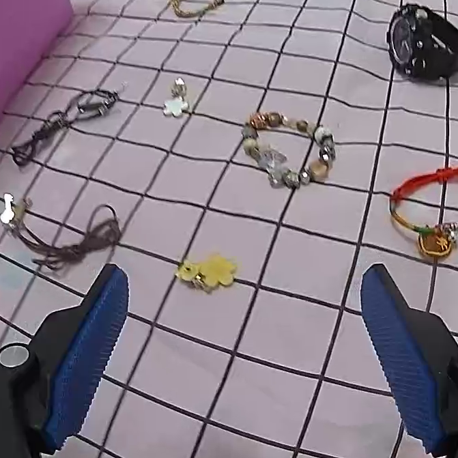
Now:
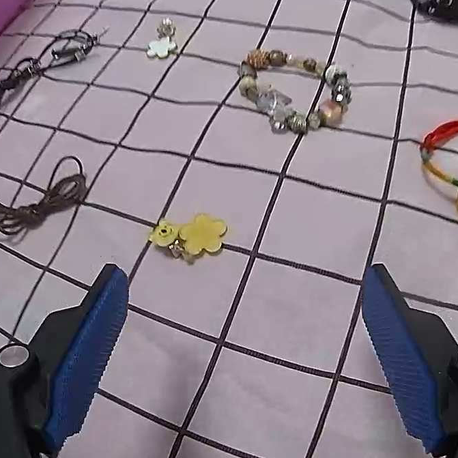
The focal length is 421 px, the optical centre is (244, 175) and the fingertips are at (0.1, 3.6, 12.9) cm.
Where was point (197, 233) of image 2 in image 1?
[213, 269]
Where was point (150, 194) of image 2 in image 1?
[174, 237]
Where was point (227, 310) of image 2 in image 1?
[238, 330]
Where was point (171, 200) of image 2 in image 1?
[192, 243]
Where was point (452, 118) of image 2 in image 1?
[418, 173]
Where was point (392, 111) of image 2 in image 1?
[368, 168]
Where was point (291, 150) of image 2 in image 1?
[286, 202]
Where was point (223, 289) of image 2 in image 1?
[235, 313]
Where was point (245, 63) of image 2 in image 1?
[248, 124]
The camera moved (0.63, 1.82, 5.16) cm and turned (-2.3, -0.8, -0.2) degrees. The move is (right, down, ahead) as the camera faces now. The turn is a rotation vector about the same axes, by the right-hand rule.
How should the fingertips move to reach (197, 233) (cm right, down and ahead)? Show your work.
Same point in image 1: (213, 269)
Lens distortion: small
Corrected for the turn = (213, 269) rotated by (2.3, 0.8, 0.2) degrees = (219, 251)
Disparity in x = 219 - 197 = 22 px
Pixels from centre = 219 - 244 = -25 px
Depth = (focal length * move right - pixels from centre * move ahead) / disparity = (421 * 0.63 - (-25) * 5.16) / 22 = (265.23 - (-129)) / 22 = 394.23 / 22 = 17.9 cm
Right of the camera = (x - centre x) * depth / focal length = (197 - 244) * 17.9 / 421 = -2.0 cm
Down from the camera = (y - centre y) * depth / focal length = (233 - 175) * 17.9 / 421 = 2.5 cm
Offset = (right, down, depth) - fingertips = (-2.0, 2.5, 17.9) - (0.1, 3.6, 12.9) = (-2.1, -1.1, 5.0) cm
Between the fingers? no
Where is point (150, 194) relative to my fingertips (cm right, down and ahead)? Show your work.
Same point in image 1: (174, 237)
Lens distortion: small
Corrected for the turn = (174, 237) rotated by (2.3, 0.8, 0.2) degrees = (180, 219)
Disparity in x = 180 - 150 = 30 px
Pixels from centre = 180 - 244 = -64 px
Depth = (focal length * move right - pixels from centre * move ahead) / disparity = (421 * 0.63 - (-64) * 5.16) / 30 = (265.23 - (-330.24)) / 30 = 595.47 / 30 = 19.8 cm
Right of the camera = (x - centre x) * depth / focal length = (150 - 244) * 19.8 / 421 = -4.4 cm
Down from the camera = (y - centre y) * depth / focal length = (194 - 175) * 19.8 / 421 = 0.9 cm
Offset = (right, down, depth) - fingertips = (-4.4, 0.9, 19.8) - (0.1, 3.6, 12.9) = (-4.5, -2.7, 6.9) cm
Between the fingers? no
